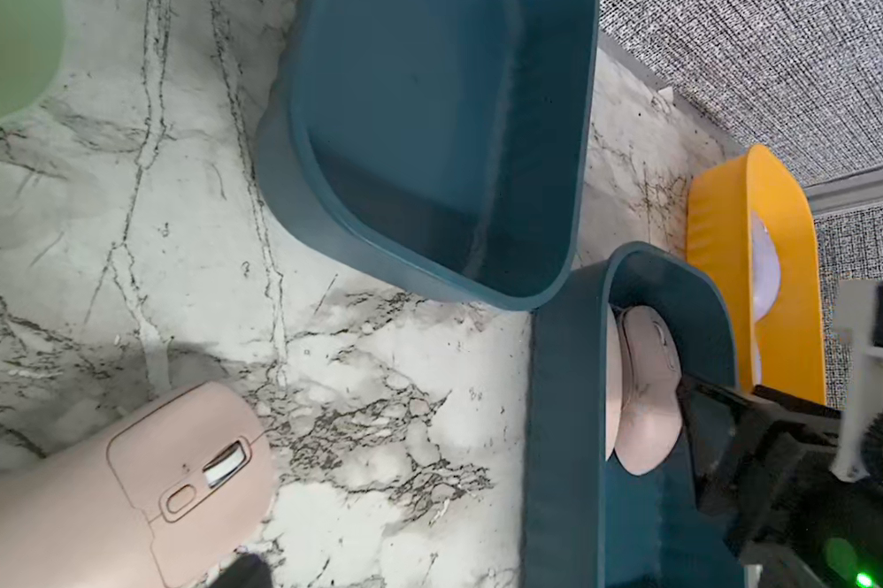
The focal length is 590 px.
To tow the pink mouse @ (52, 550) closer to the centre of the photo, which side of it should the rope be tied to, right or left?
[A] left
[B] right
Answer: [B] right
After flipping this image so left swaps with right, is the yellow box @ (748, 185) on the left or right?
[A] right
[B] left
Answer: [B] left
